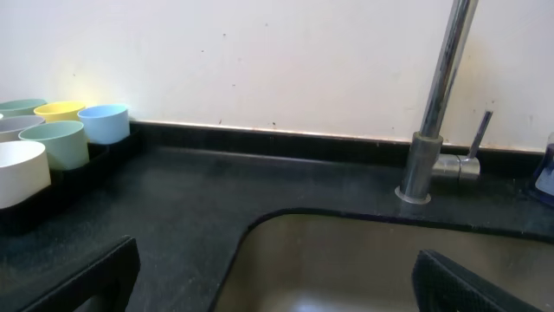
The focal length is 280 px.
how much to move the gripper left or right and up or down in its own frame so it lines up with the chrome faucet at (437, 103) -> right by 7.7 in / down by 1.2 in
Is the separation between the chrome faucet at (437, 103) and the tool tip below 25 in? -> yes
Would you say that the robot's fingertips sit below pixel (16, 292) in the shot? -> no
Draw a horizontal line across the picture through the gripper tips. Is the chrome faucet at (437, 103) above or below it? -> above
